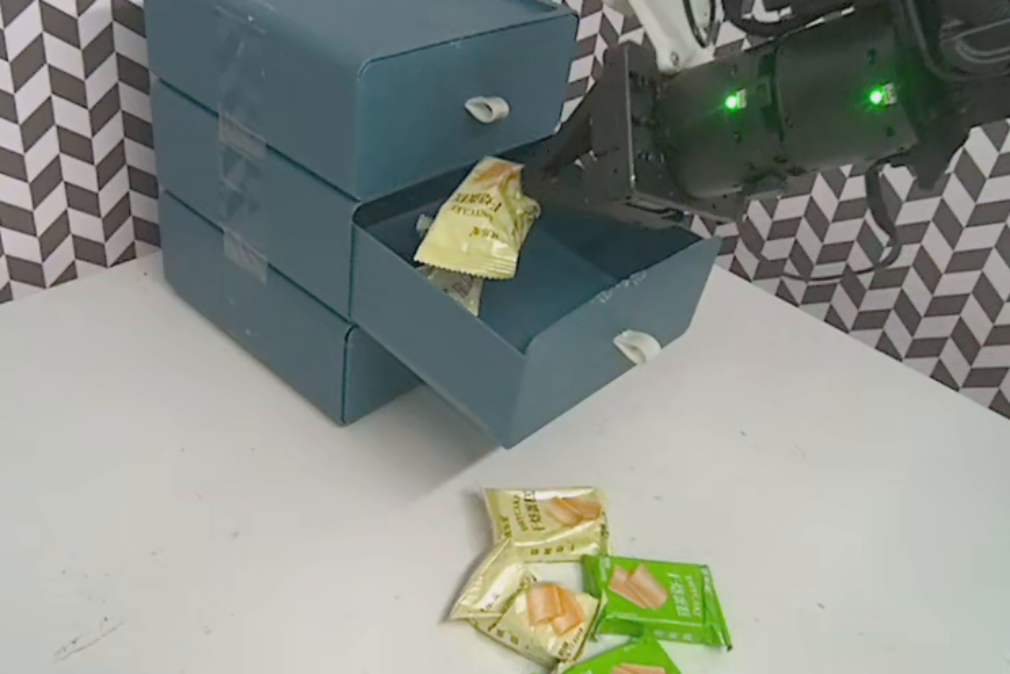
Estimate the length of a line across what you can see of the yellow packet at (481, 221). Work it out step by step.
Physical size ≈ 6.8 cm
Edges: (461, 271), (506, 160)
Size in pixels = √((506 - 461)² + (271 - 160)²) = 120 px
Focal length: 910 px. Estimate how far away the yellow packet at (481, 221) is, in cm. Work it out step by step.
Distance = focal length × physical size / size in pixels = 910 × 6.8 / 120 = 51.6 cm
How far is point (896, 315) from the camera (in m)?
0.79
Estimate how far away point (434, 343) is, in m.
0.51
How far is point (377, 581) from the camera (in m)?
0.49
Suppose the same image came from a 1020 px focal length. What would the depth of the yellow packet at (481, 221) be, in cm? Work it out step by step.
Distance = focal length × physical size / size in pixels = 1020 × 6.8 / 120 = 57.8 cm
